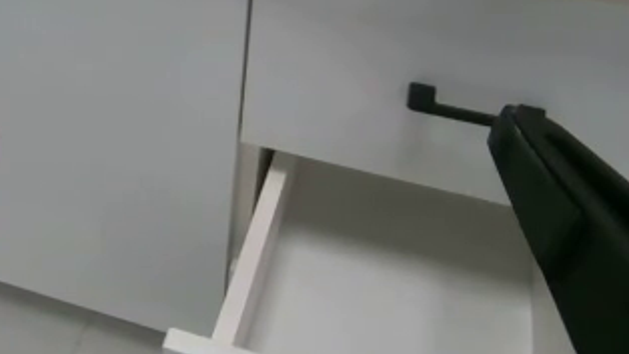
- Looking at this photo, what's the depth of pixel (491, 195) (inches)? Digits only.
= 24.4
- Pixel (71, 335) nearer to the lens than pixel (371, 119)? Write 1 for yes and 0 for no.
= 0
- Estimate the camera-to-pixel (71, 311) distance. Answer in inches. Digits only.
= 40.0
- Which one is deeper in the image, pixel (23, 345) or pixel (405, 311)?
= pixel (23, 345)
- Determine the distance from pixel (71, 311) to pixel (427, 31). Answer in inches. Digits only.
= 30.3
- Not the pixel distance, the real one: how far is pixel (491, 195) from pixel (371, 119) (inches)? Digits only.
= 5.2
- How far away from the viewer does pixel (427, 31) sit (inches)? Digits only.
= 20.1
